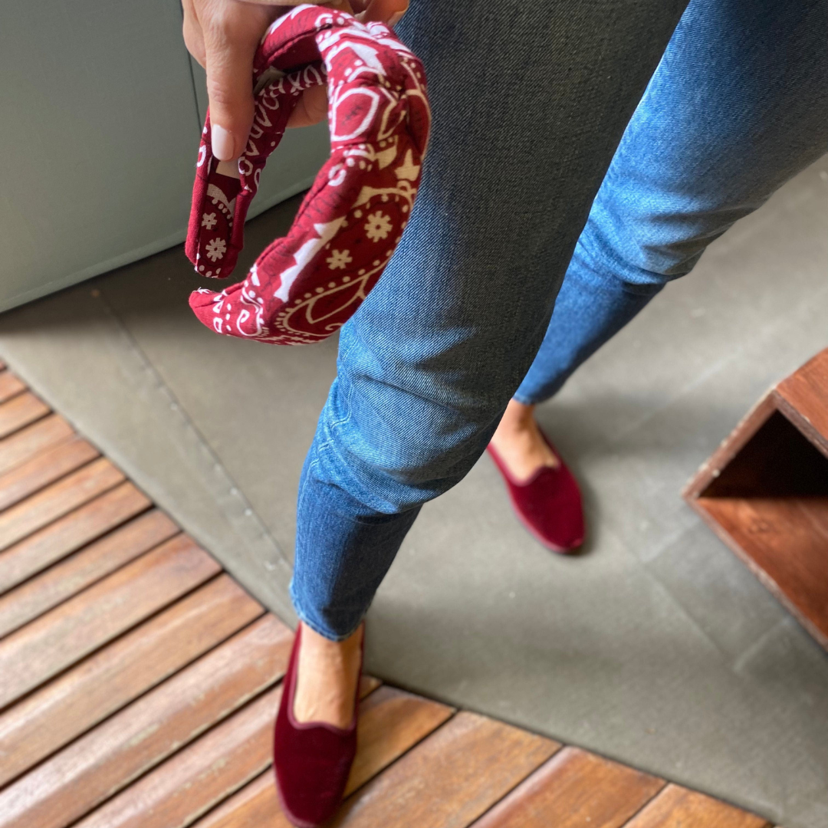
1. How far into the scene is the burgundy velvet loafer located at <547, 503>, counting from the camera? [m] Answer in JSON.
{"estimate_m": 1.482}
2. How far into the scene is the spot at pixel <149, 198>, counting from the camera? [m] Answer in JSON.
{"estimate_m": 0.873}
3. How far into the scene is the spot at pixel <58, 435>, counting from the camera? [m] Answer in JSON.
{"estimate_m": 1.450}
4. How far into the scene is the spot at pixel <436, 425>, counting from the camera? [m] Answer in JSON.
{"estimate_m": 0.914}
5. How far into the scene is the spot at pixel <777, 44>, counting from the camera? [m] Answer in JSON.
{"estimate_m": 0.959}
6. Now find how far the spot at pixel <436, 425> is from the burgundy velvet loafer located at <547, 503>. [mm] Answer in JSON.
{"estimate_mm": 600}
